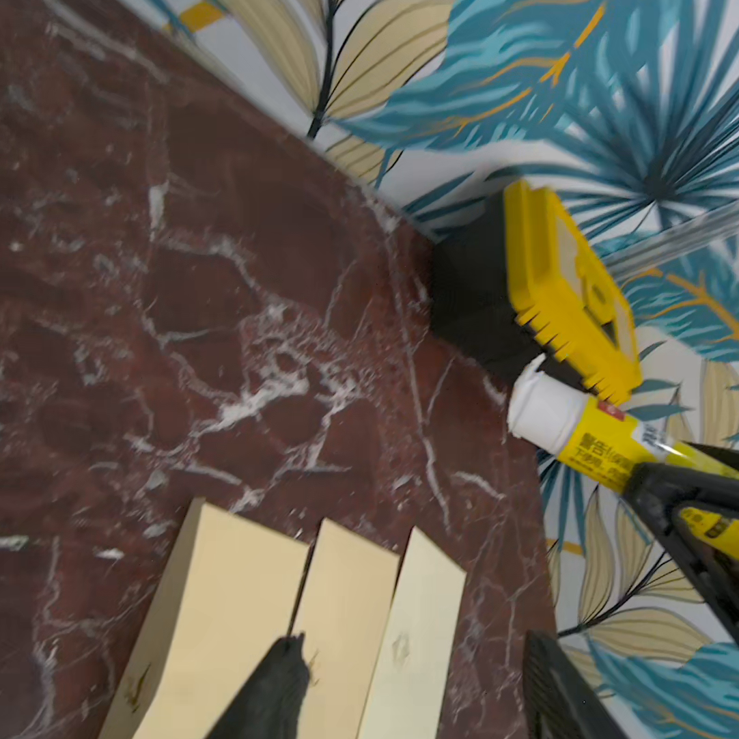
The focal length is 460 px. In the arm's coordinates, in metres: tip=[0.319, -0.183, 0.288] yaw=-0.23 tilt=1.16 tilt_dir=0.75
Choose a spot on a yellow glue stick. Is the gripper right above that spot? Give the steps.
Yellow glue stick: at (597, 440)
Where the gripper would land: (20, 620)
Gap right in the image ≈ 0.071 m
Gap up in the image ≈ 0.056 m
Image right, in the arm's axes = (cos(yaw), sin(yaw)) = (cos(-0.23), sin(-0.23)) = (0.974, -0.228)
Image up, in the arm's axes = (-sin(yaw), cos(yaw)) = (0.228, 0.974)
Move = gap right × image right + gap up × image up = 0.071 × (0.974, -0.228) + 0.056 × (0.228, 0.974) = (0.082, 0.038) m
New position = tip + move = (0.319, -0.183) + (0.082, 0.038) = (0.401, -0.145) m
Length of the move = √(0.082² + 0.038²) = 0.090 m
Lined up (within 0.02 m)? 0.090 ≥ 0.02, so no
